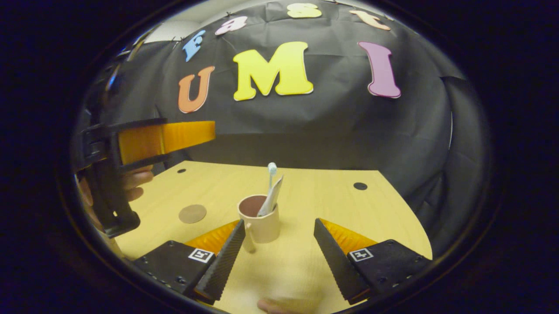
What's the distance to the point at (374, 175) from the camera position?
About 49.3 cm.
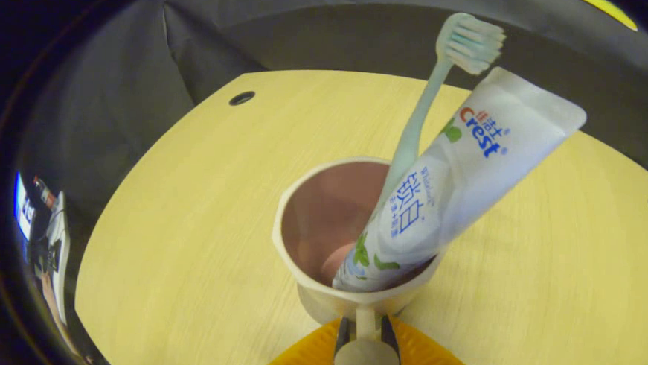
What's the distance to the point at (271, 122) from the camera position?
About 36.1 cm.
